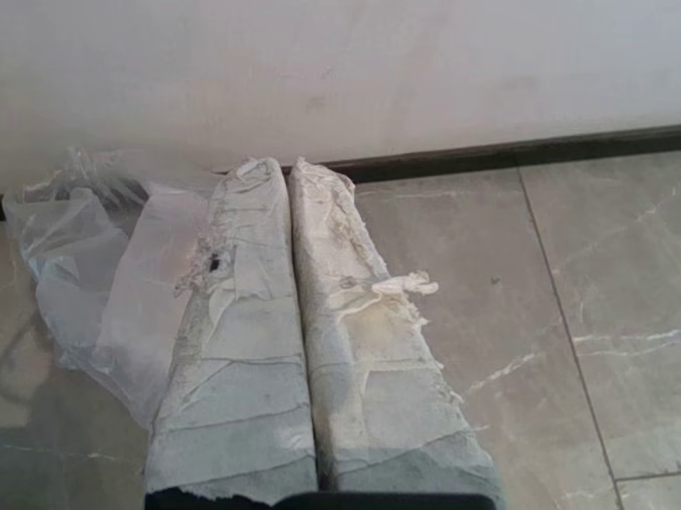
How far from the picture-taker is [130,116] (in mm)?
624

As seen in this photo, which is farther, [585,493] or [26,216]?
[585,493]

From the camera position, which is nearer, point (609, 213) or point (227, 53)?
point (227, 53)

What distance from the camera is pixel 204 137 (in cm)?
68.9

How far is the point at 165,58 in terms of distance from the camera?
1.810 ft

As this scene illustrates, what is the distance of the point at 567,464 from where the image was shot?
2.427 ft

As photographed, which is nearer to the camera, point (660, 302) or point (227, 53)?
point (227, 53)

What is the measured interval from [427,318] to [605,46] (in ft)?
1.092

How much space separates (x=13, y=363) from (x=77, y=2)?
42.2 cm

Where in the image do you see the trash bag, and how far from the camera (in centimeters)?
(92, 268), 52.3 centimeters

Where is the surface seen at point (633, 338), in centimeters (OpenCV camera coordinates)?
(32.0, 9.2, 80.1)

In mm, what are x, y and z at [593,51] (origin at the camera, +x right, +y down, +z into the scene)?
(240, -199, 675)

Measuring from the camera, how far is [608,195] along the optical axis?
0.863 metres

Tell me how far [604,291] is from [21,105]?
67.0 cm

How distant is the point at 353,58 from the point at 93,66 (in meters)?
0.237

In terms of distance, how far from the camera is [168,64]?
0.562 m

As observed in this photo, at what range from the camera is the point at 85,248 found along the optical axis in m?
0.530

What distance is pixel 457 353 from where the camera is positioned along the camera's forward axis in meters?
0.765
